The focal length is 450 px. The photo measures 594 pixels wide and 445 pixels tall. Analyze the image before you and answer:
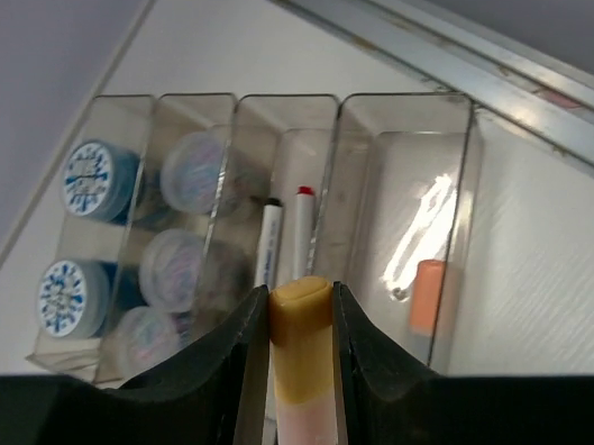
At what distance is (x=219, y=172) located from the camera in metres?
0.32

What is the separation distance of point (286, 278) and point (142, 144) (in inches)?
6.25

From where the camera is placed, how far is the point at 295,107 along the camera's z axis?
0.31 m

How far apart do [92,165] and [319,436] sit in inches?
11.06

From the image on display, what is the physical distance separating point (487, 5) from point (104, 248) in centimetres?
35.9

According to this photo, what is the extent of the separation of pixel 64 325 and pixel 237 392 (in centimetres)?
30.2

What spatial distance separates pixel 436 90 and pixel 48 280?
328 millimetres

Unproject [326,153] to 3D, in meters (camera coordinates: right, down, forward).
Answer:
(0.022, -0.052, 0.337)

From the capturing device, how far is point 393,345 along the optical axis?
0.302ft

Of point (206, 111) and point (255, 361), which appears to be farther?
point (206, 111)

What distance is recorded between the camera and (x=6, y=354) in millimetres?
485

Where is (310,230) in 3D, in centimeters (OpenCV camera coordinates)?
(1.0, 0.6, 32.4)

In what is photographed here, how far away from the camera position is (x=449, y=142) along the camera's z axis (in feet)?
0.96

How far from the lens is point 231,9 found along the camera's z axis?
417mm

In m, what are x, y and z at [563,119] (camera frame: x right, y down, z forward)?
(0.169, -0.065, 0.274)

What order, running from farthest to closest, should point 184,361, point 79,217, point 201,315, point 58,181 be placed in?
point 58,181 > point 79,217 > point 201,315 > point 184,361

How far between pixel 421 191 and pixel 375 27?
0.15 m

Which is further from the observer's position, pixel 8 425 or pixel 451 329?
pixel 451 329

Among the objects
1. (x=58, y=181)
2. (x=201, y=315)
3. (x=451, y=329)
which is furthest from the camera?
(x=58, y=181)

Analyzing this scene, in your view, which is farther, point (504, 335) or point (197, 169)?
point (197, 169)

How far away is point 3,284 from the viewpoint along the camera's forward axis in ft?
1.68

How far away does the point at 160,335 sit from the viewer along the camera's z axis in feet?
1.03

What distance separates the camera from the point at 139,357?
0.32m
